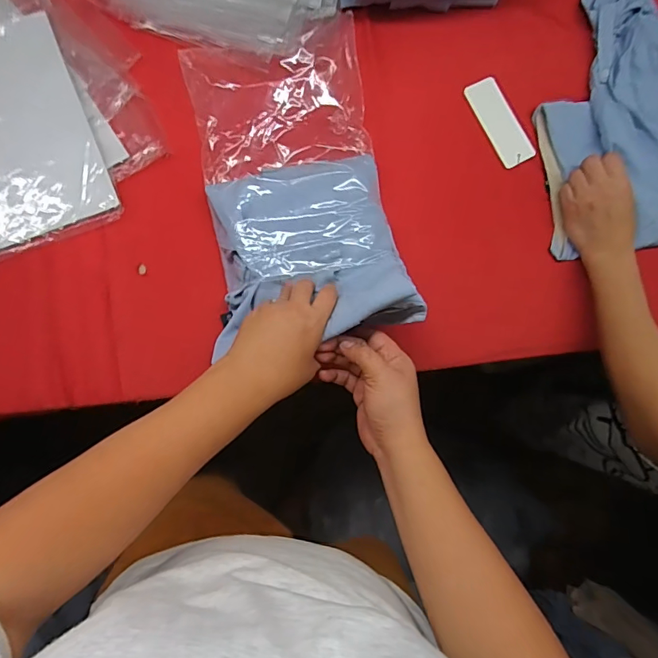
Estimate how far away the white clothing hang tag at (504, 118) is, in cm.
58.6
